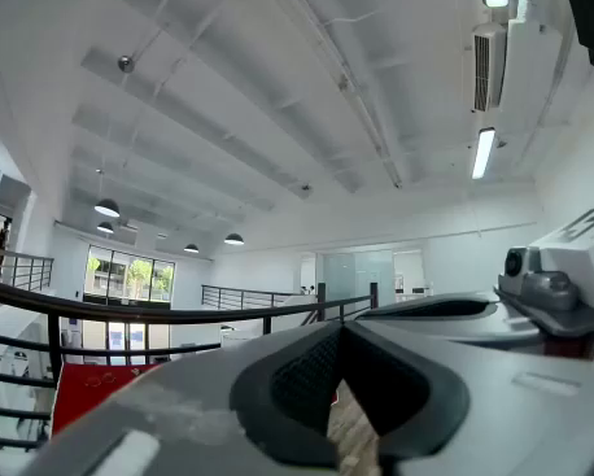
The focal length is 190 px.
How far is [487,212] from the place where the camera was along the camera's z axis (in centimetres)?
279.4

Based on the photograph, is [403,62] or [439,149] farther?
[439,149]

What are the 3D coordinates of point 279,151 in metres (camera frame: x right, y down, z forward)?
(-0.397, -1.758, 3.816)

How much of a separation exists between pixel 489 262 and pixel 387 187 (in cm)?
282.2

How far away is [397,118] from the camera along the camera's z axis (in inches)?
92.72

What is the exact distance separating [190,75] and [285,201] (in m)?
4.251

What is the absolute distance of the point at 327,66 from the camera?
169.5 cm

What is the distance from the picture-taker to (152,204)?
5850 mm

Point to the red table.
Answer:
(90, 392)

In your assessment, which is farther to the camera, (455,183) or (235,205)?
(235,205)

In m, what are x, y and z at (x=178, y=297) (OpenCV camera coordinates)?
(-4.572, 2.292, 7.148)

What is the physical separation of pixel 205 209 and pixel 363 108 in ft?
18.391

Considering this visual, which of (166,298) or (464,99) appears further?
(166,298)

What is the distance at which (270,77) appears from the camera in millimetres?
2166

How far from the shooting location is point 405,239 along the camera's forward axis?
12.494 feet

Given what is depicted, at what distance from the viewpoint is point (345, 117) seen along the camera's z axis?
8.661ft

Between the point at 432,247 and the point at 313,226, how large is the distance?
3.046m

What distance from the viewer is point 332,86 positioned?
2145 millimetres
